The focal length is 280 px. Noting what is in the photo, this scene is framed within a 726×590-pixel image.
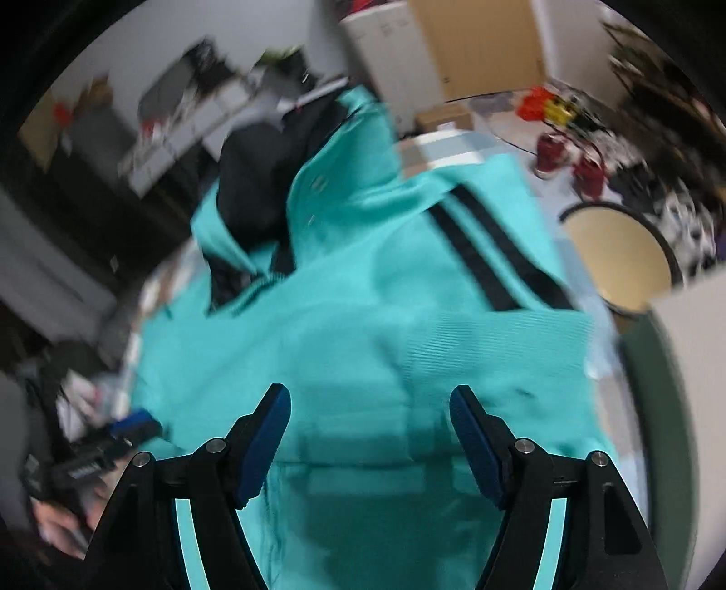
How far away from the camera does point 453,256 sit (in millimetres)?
179

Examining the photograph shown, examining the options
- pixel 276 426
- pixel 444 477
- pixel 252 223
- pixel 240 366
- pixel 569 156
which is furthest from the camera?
pixel 569 156

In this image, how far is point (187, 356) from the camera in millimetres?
253

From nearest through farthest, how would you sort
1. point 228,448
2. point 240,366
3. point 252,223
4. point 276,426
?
point 228,448 → point 276,426 → point 240,366 → point 252,223

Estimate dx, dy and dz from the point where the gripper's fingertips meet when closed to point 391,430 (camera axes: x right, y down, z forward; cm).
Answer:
(0.9, 2.2, 0.4)

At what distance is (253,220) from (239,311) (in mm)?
93

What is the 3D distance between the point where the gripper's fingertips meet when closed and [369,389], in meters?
0.016

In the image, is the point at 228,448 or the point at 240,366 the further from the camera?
the point at 240,366

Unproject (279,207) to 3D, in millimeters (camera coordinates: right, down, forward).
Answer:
(-91, -105, 250)

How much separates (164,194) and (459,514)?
73.94 inches

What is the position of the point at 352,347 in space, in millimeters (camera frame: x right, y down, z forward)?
(-11, 19, 156)

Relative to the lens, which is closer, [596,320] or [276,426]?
[276,426]

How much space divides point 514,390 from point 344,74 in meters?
1.562

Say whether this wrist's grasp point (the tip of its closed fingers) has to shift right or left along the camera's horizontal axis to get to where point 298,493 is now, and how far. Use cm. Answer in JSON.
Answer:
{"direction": "left", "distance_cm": 4.8}

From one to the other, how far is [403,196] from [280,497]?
0.850 ft

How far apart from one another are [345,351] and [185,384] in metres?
0.197

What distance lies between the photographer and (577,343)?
0.366ft

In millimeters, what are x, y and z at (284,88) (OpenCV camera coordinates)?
(-443, -1143, 1019)

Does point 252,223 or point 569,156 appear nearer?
point 252,223

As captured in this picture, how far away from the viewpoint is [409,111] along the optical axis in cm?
93.5

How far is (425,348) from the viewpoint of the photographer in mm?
138

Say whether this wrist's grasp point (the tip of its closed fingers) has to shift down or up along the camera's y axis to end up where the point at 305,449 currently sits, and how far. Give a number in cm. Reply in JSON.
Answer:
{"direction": "down", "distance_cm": 4.3}

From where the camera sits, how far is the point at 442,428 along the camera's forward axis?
0.127 m

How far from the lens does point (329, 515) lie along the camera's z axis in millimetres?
133

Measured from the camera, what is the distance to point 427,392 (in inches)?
5.35

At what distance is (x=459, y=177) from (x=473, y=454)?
0.788 ft

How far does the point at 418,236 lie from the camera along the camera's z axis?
0.664 ft
